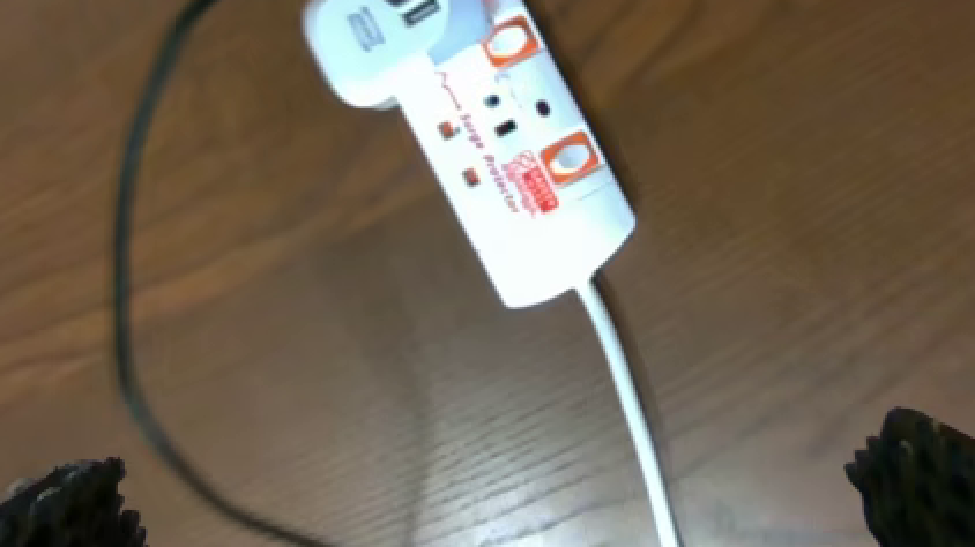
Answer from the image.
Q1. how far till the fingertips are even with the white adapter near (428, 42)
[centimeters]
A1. 20.7 centimeters from the fingertips.

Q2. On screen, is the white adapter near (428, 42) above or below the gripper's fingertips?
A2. The white adapter near (428, 42) appears above the gripper's fingertips in the photo.

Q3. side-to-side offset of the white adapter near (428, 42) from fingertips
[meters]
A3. Approximately 0.015 meters to the left.

